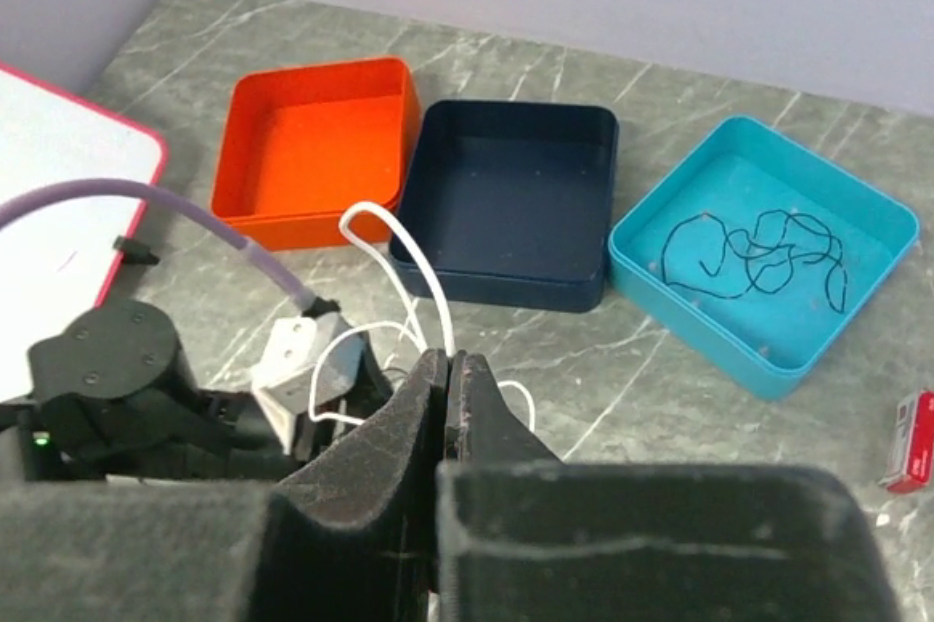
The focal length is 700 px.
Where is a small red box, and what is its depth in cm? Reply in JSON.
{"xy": [921, 406], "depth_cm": 49.6}
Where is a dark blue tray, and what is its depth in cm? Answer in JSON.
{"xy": [506, 204], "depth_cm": 66.7}
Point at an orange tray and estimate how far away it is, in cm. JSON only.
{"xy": [321, 125], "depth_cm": 74.5}
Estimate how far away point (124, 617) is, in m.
0.030
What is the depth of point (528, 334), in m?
0.606
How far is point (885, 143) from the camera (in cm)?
64.4
